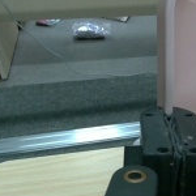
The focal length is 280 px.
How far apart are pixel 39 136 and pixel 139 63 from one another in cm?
77.6

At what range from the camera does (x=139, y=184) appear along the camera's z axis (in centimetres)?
6.7

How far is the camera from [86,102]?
1.44 metres

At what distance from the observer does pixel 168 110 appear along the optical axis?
0.11 meters

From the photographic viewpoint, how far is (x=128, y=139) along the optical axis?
1228 mm

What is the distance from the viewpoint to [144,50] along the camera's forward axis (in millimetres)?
1842

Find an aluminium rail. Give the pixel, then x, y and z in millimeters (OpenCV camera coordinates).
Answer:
(43, 141), at (-221, 185, 1232)

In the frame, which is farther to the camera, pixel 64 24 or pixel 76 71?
pixel 64 24

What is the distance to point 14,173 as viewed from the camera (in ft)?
1.20

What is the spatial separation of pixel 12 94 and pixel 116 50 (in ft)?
2.32

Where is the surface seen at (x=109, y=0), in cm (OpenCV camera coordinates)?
(5.9, -46.8, 139.4)

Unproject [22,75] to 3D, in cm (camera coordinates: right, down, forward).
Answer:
(-40.3, -12.4, 165.3)

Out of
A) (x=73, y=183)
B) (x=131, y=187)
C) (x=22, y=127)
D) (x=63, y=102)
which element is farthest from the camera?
(x=63, y=102)

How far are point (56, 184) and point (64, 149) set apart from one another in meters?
0.88

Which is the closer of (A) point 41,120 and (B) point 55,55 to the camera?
(A) point 41,120

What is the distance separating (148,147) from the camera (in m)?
0.08

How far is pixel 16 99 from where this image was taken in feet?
4.86

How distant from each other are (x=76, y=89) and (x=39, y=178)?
1189 mm
